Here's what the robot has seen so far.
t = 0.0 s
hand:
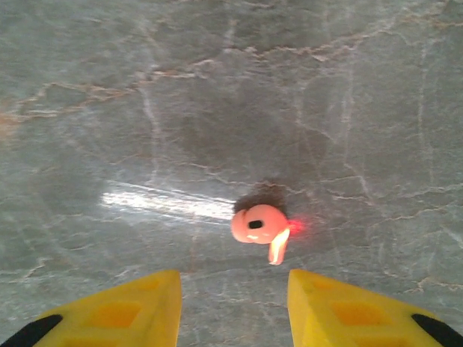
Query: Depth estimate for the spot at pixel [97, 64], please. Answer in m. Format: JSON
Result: {"answer_m": 0.100}
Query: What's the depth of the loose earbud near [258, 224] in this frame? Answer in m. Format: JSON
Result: {"answer_m": 0.113}
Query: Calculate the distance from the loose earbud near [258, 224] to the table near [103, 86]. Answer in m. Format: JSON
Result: {"answer_m": 0.076}
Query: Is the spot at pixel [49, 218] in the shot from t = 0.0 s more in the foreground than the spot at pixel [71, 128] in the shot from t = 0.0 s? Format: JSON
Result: {"answer": false}
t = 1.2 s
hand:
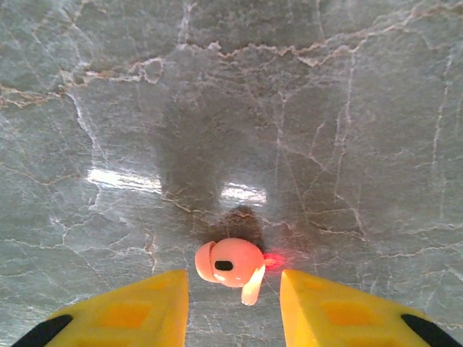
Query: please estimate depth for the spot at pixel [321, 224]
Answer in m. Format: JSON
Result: {"answer_m": 0.093}
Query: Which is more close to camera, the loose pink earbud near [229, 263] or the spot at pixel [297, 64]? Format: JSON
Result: {"answer": "spot at pixel [297, 64]"}
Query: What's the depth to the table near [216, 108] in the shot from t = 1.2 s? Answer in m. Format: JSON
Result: {"answer_m": 0.075}
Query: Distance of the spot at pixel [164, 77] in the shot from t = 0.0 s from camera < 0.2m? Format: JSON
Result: {"answer": true}
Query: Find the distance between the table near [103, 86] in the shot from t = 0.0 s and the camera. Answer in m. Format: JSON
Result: {"answer_m": 0.104}
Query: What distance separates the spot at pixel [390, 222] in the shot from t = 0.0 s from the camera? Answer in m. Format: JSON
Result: {"answer_m": 0.119}
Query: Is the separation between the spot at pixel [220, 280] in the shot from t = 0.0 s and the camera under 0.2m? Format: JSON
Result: {"answer": true}
